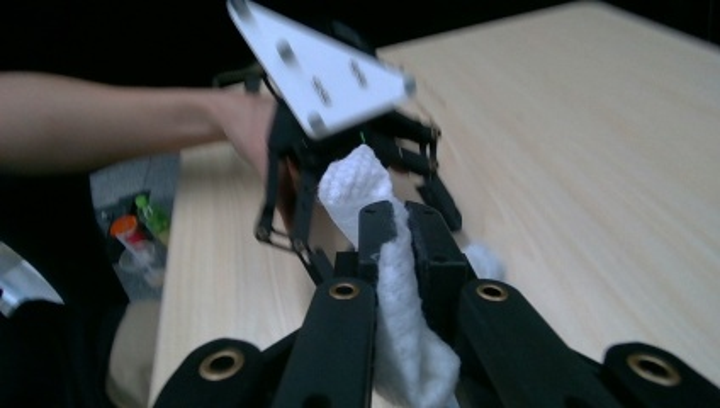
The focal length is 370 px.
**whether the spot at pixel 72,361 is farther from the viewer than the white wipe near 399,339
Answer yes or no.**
Yes.

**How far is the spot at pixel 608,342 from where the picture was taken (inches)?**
8.2 inches.

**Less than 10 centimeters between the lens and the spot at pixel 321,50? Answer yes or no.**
No.

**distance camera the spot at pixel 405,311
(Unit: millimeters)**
75 millimeters.

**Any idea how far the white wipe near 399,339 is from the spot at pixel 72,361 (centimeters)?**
37.1 centimeters.

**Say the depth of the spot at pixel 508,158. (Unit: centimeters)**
32.5 centimeters.

